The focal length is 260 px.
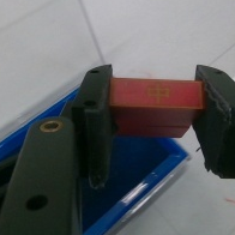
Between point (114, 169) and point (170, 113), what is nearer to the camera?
point (170, 113)

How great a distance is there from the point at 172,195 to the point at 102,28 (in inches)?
5.78

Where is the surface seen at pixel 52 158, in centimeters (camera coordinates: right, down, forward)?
(-1.6, 1.0, 6.6)

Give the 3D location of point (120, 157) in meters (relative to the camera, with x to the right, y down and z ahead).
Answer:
(0.002, 0.025, 0.162)

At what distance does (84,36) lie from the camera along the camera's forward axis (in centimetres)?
21.9

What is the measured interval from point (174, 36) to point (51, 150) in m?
0.180

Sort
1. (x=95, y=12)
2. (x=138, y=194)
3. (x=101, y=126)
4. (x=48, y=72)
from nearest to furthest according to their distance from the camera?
(x=101, y=126) → (x=138, y=194) → (x=48, y=72) → (x=95, y=12)

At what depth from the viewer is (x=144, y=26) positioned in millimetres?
222

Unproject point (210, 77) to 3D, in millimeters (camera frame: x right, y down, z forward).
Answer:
(36, -15, 98)

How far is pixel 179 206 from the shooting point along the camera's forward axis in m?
0.163

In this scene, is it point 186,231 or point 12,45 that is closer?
point 186,231

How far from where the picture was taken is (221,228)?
0.157m

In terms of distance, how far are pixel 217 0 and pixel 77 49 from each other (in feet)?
0.453

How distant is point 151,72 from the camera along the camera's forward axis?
8.00 inches

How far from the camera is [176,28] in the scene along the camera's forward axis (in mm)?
221

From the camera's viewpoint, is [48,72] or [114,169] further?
[48,72]

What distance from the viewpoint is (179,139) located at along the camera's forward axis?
0.180 metres

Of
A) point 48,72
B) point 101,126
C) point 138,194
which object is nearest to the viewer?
point 101,126

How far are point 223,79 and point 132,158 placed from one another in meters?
0.083

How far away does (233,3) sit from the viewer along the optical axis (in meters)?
0.231

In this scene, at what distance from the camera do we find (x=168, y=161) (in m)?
0.159

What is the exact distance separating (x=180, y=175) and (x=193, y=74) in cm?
8.1

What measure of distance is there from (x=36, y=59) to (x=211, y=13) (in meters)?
0.157
